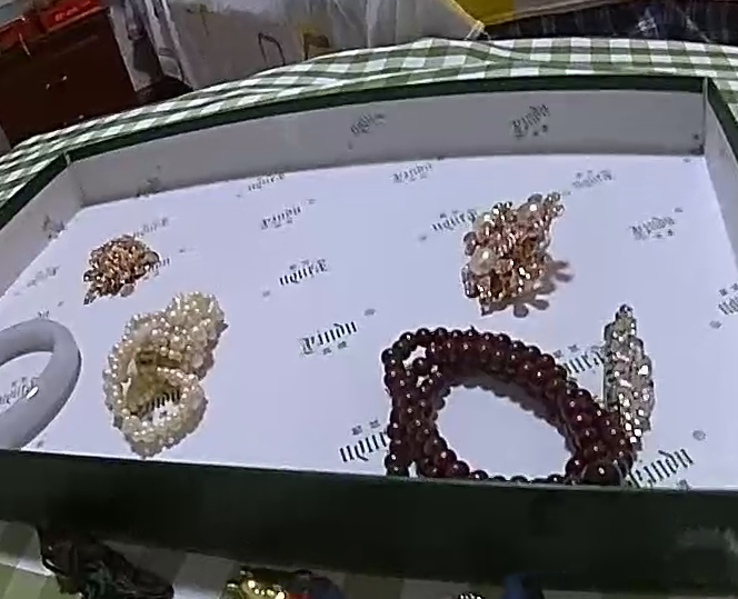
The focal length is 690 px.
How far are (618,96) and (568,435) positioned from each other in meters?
0.17

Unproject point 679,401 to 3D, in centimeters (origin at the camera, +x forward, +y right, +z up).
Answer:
(16.1, 8.0, -2.4)

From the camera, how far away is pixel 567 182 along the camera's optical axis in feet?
0.86

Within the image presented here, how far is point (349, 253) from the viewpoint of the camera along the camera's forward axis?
0.25 m

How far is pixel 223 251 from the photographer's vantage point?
0.906 feet

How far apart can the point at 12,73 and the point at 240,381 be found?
211.9 cm

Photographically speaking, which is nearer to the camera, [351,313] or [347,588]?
[347,588]

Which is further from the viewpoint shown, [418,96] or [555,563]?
[418,96]

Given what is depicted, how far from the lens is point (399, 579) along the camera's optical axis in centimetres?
14.0

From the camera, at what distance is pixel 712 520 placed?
0.338ft

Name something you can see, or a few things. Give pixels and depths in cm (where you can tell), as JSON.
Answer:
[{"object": "green box", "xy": [217, 498], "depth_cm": 13.7}, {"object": "dark red bead bracelet", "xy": [497, 392]}]

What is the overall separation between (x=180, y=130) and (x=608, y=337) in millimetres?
245

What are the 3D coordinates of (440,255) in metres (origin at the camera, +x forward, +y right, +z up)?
(0.237, 0.025, 0.016)

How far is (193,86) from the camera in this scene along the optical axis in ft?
5.30

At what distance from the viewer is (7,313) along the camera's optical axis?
291 millimetres

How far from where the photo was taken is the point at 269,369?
0.21 metres

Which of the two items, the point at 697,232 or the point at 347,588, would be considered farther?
the point at 697,232

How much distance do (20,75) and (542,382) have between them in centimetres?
219.2
